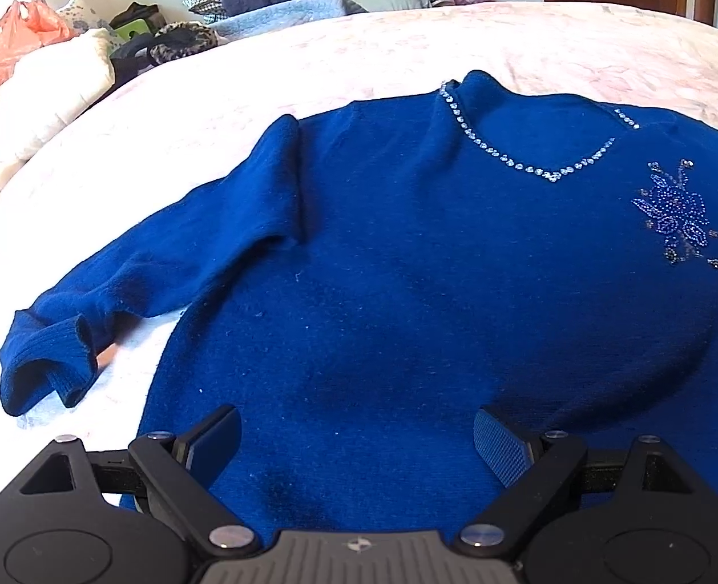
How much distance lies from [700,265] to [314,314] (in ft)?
0.698

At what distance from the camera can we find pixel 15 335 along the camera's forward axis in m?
0.214

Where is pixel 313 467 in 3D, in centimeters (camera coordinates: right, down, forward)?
(-1.8, 6.8, 15.7)

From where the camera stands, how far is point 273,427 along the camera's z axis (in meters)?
0.172

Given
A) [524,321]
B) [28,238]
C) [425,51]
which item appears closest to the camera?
[524,321]

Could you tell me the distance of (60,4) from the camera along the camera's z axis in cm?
159.9

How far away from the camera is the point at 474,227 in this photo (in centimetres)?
22.7

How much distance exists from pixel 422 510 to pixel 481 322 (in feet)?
0.281

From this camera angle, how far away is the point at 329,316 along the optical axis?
0.202m

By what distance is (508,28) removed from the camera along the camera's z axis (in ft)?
1.525

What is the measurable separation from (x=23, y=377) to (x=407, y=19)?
2.132ft

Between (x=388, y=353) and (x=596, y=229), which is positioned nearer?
(x=388, y=353)

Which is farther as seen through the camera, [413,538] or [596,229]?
[596,229]

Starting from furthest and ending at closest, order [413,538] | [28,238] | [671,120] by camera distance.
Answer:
[28,238] → [671,120] → [413,538]

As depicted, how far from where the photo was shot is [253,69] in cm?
49.8

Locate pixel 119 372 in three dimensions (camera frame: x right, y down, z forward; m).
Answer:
(-0.137, 0.045, 0.214)

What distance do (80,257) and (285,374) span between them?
233 mm

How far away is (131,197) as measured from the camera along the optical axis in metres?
0.337

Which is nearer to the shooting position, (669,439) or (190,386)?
(669,439)

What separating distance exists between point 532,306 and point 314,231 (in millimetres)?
129

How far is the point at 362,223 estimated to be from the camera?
9.59 inches

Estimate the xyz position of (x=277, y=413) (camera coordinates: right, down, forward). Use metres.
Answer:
(-0.035, 0.051, 0.175)

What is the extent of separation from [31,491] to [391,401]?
13.3cm
